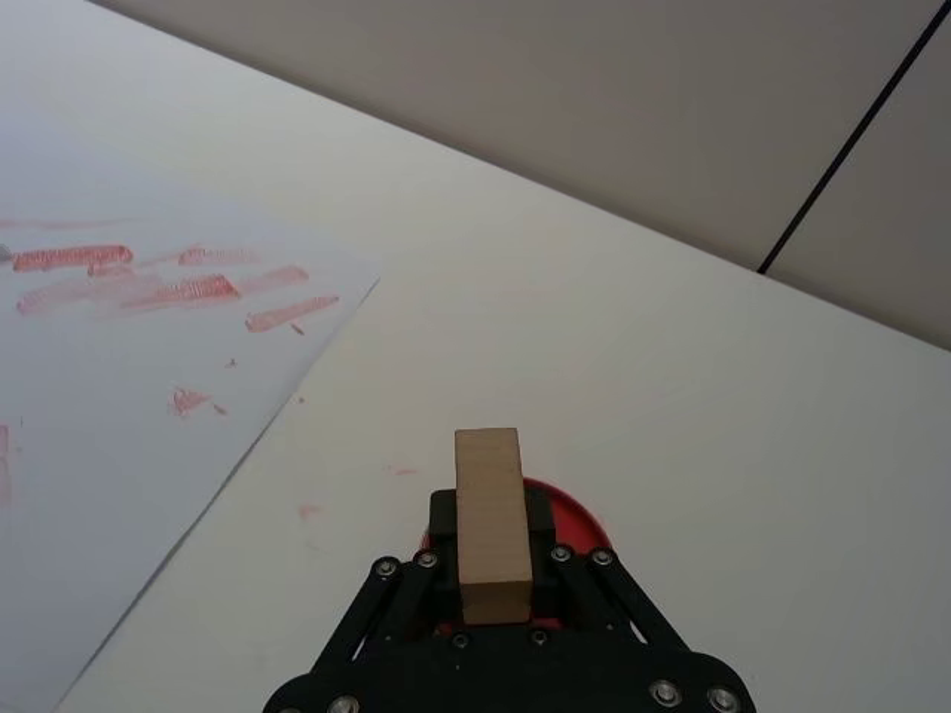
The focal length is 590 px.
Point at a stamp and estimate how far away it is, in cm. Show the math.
Pixel: (491, 482)
Endpoints: (456, 527), (526, 524)
Apparent size = √((526 − 456)² + (527 − 524)²) = 70 px
Physical size ≈ 1.7 cm
Depth = focal length × physical size ÷ apparent size = 590 × 1.7 ÷ 70 = 14.3 cm
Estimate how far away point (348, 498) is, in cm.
21.1
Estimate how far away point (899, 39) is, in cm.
29.3
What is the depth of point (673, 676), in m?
0.100
